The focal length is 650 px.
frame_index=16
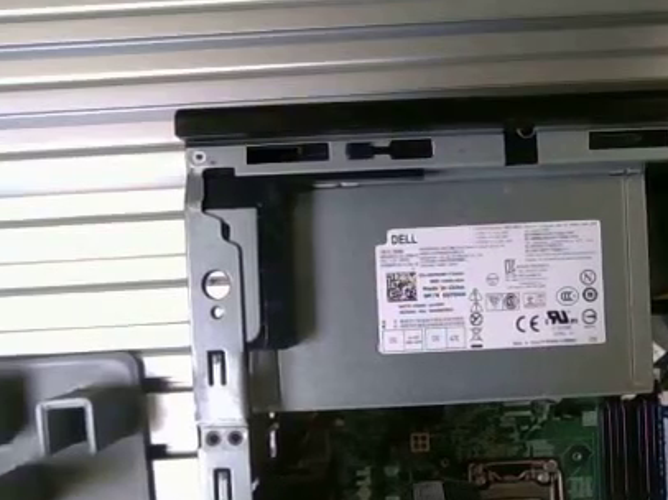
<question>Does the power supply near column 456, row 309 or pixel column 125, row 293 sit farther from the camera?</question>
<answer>pixel column 125, row 293</answer>
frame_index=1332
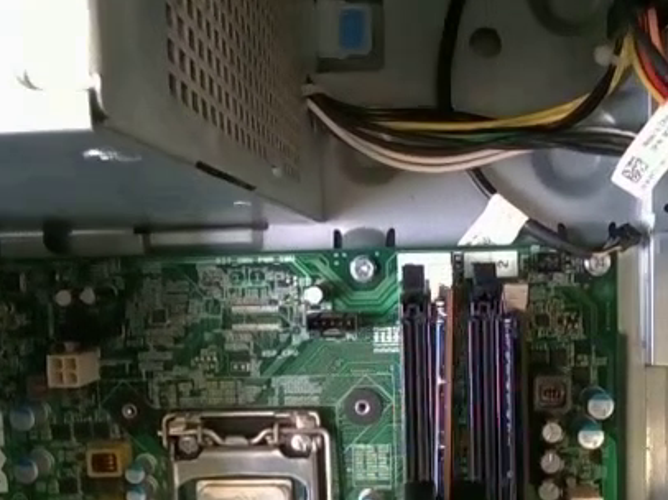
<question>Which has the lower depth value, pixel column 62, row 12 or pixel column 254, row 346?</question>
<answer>pixel column 62, row 12</answer>
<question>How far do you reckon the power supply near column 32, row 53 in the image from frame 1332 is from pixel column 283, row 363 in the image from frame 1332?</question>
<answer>0.152 m</answer>
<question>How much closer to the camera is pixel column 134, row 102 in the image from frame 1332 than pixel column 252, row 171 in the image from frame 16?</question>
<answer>0.147 m</answer>
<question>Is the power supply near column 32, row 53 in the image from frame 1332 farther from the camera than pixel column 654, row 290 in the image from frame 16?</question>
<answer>no</answer>
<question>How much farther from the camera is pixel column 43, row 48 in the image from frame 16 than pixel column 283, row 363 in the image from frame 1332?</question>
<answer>0.198 m</answer>
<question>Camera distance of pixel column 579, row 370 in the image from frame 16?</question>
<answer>0.215 m</answer>
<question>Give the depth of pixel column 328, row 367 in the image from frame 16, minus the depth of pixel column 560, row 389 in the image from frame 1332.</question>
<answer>0.032 m</answer>
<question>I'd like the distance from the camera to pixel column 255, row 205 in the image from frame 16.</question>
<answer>0.215 m</answer>
